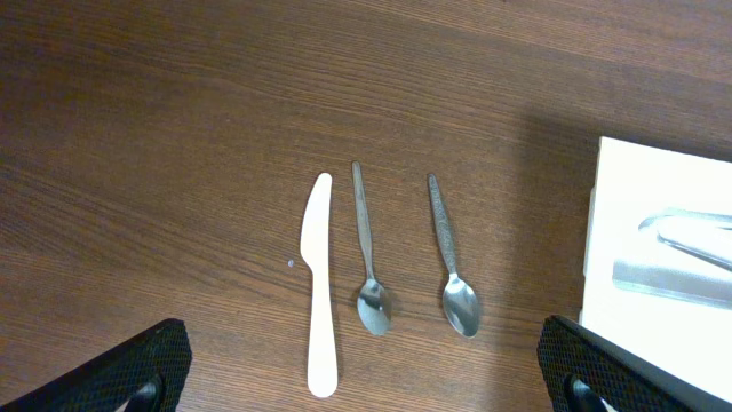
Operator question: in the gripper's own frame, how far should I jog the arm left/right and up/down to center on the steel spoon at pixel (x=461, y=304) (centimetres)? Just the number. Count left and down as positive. (-7.6, 12.9)
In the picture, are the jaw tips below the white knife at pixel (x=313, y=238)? yes
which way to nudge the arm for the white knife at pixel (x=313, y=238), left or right left
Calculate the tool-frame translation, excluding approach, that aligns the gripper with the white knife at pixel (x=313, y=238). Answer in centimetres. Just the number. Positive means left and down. (4.3, 8.5)
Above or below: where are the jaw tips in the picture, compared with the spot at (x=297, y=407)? above
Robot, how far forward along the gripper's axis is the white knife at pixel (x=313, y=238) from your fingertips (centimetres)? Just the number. 19.1
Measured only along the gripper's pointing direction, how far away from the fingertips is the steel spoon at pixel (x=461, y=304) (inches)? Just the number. 6.4
